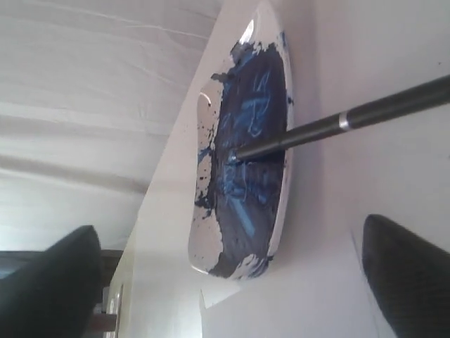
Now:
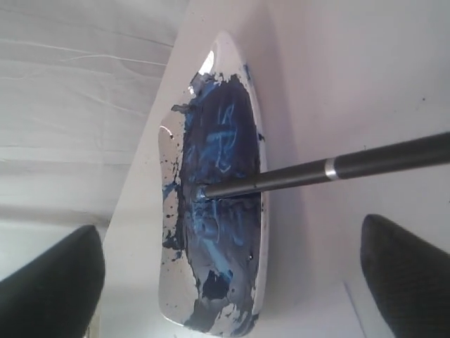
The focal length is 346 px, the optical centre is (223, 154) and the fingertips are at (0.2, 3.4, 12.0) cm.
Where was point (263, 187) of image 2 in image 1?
[287, 144]
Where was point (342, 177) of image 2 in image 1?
[354, 127]
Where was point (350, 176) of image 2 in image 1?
[361, 125]
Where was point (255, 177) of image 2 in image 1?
[281, 135]
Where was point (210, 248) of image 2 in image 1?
[237, 206]
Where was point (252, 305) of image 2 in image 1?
[268, 249]
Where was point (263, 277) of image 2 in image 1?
[280, 226]
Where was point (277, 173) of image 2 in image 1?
[300, 130]
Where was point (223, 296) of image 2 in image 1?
[245, 248]
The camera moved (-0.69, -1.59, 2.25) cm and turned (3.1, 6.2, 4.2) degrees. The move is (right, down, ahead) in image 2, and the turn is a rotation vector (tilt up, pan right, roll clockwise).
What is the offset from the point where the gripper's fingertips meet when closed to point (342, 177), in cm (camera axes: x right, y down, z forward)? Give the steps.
Same point in image 1: (354, 127)
Lens distortion: small
Corrected for the turn = (354, 127) rotated by (-3.1, -6.2, -4.2) degrees = (311, 139)
Shift in y = 139 − 177 = -38 px
Pixels from centre = 139 − 154 = -15 px
Depth = (focal length × move down − pixels from centre × move ahead) / shift = (346 × (-1.59) − (-15) × 2.25) / (-38) = (-550.14 − (-33.75)) / (-38) = -516.39 / (-38) = 13.6 cm
Right of the camera = (x − centre x) × depth / focal length = (342 − 223) × 13.6 / 346 = 4.7 cm
Down from the camera = (y − centre y) × depth / focal length = (177 − 154) × 13.6 / 346 = 0.9 cm
From the fingertips = (right, down, depth) − fingertips = (4.7, 0.9, 13.6) − (0.2, 3.4, 12.0) = (4.5, -2.5, 1.6) cm
Would closing now pinch that exact spot? no
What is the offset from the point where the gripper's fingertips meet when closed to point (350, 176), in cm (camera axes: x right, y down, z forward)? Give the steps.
Same point in image 1: (361, 125)
Lens distortion: small
Corrected for the turn = (361, 125) rotated by (-3.1, -6.2, -4.2) degrees = (317, 136)
Shift in y = 136 − 176 = -40 px
Pixels from centre = 136 − 154 = -18 px
Depth = (focal length × move down − pixels from centre × move ahead) / shift = (346 × (-1.59) − (-18) × 2.25) / (-40) = (-550.14 − (-40.5)) / (-40) = -509.64 / (-40) = 12.7 cm
Right of the camera = (x − centre x) × depth / focal length = (350 − 223) × 12.7 / 346 = 4.7 cm
Down from the camera = (y − centre y) × depth / focal length = (176 − 154) × 12.7 / 346 = 0.8 cm
From the fingertips = (right, down, depth) − fingertips = (4.7, 0.8, 12.7) − (0.2, 3.4, 12.0) = (4.5, -2.6, 0.7) cm
Would closing now pinch that exact spot? no
